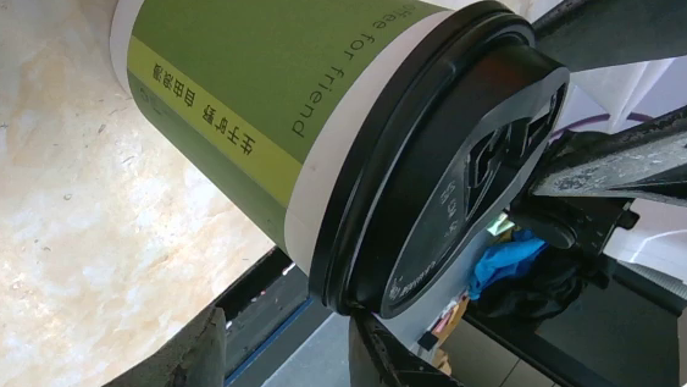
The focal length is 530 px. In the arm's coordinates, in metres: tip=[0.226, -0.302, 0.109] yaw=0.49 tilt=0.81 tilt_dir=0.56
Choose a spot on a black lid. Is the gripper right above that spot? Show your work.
Black lid: at (456, 127)
Where the gripper would land: (92, 164)
Offset right in the image ~ 0.028 m
Offset up in the image ~ 0.060 m
Image right, in the arm's axes = (cos(yaw), sin(yaw)) = (cos(0.49), sin(0.49)) = (0.882, 0.471)
Image up, in the arm's axes = (-sin(yaw), cos(yaw)) = (-0.471, 0.882)
Move = offset right * image right + offset up * image up = 0.028 * (0.882, 0.471) + 0.060 * (-0.471, 0.882) = (-0.004, 0.066) m
New position = tip + move = (0.226, -0.302) + (-0.004, 0.066) = (0.222, -0.236) m
Length of the move = sqrt((-0.004)**2 + 0.066**2) = 0.066 m
Lined up (within 0.02 m)? 0.066 >= 0.02, so no
